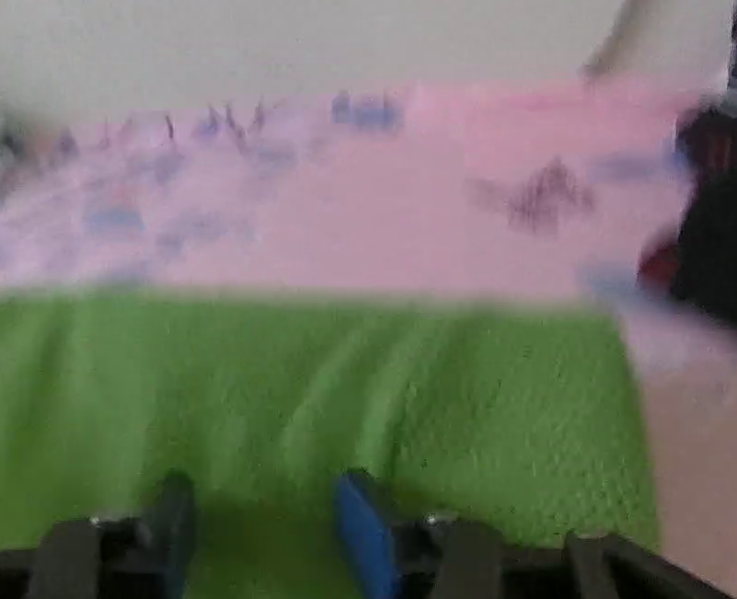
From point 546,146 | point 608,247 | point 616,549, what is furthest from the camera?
point 546,146

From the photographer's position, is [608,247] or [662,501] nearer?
[662,501]

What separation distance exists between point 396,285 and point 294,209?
103 millimetres

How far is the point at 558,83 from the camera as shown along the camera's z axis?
1.388ft

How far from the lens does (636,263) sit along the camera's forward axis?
28.3cm

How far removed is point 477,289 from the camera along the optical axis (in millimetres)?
285

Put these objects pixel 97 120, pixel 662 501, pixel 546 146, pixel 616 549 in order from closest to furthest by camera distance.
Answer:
pixel 616 549 → pixel 662 501 → pixel 546 146 → pixel 97 120

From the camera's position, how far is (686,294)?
23.8cm

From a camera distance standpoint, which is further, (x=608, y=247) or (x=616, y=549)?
(x=608, y=247)

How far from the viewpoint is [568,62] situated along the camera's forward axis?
41.4cm

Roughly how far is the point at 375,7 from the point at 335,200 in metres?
0.152

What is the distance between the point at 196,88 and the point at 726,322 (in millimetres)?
423

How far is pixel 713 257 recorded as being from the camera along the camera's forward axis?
0.768ft

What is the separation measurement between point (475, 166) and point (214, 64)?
0.228m

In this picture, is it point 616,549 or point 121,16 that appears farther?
point 121,16

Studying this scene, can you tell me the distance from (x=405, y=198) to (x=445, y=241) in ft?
0.175

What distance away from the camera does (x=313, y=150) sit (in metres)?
0.447

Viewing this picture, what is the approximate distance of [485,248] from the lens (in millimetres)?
313

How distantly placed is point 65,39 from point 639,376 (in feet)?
1.676

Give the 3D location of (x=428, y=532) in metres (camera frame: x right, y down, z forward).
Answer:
(0.010, 0.035, 0.100)

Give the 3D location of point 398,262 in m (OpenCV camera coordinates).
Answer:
(0.014, -0.017, 0.312)

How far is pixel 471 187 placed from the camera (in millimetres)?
367

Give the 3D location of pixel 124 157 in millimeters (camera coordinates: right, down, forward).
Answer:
(-187, -112, 504)
